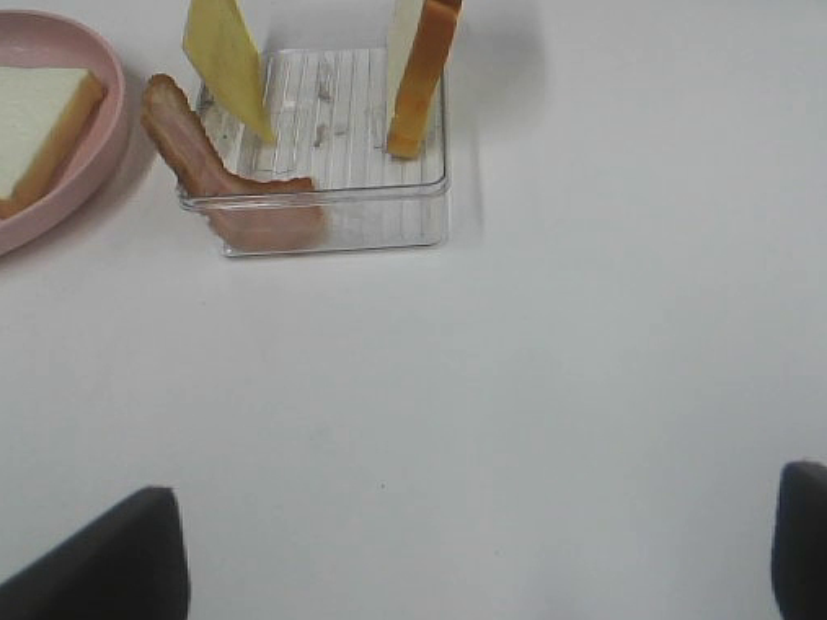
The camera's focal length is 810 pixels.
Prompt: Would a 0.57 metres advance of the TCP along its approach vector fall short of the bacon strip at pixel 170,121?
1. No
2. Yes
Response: 1.

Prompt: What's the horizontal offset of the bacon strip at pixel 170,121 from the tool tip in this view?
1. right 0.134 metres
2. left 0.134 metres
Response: 2.

